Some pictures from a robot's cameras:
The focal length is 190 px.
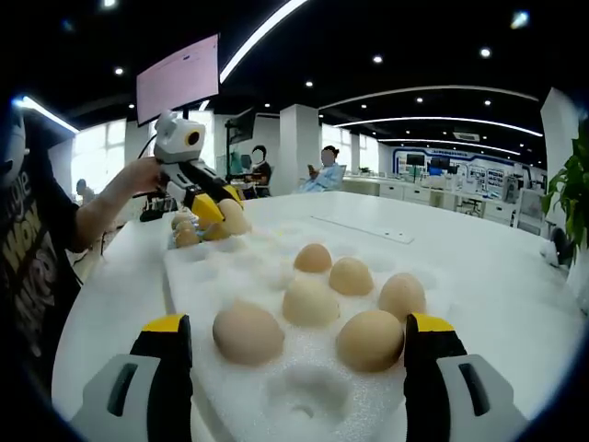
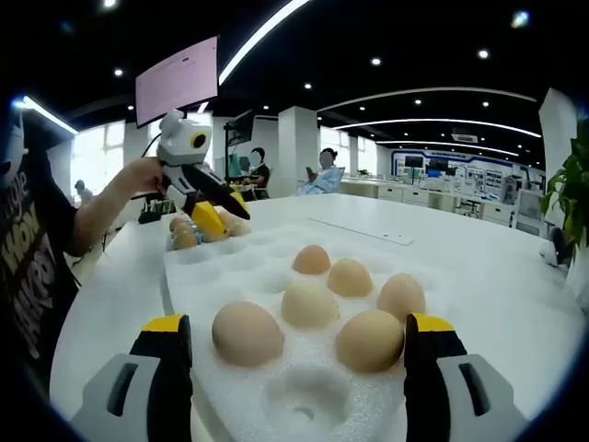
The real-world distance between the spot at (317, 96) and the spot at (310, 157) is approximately 1.5 metres.
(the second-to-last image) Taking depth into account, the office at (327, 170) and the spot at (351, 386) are 2.4 metres apart.
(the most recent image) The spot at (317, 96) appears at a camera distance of 3.6 metres.
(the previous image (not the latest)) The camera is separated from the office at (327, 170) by 2.3 metres.
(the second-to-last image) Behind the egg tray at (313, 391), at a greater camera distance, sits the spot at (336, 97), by 3.7 metres.
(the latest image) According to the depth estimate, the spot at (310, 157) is 4.3 metres from the camera.
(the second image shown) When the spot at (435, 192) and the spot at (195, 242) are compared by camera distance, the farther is the spot at (435, 192).
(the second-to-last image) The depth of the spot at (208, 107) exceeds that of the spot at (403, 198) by 1.5 metres.
